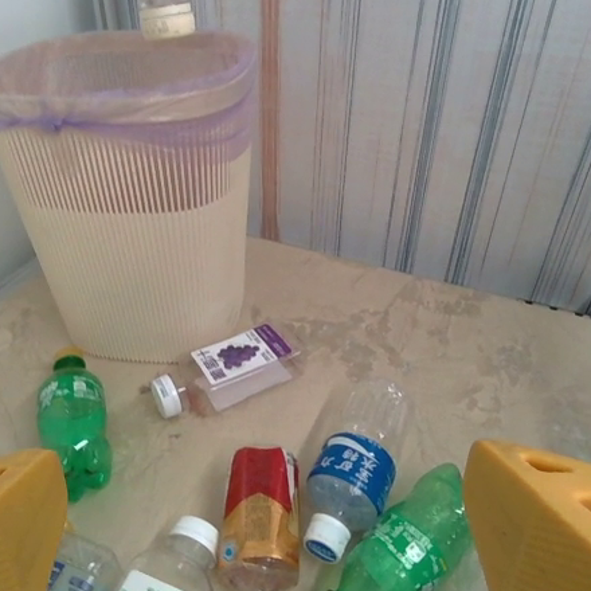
Question: In the camera's view, shifting the gripper which way, right or left, would widen the sideways gap to the green bottle @ column 70, row 417?
Answer: Right.

Question: Pushing it away from the image centre, which direction does the green bottle @ column 70, row 417 go: left or right?
Answer: Left.

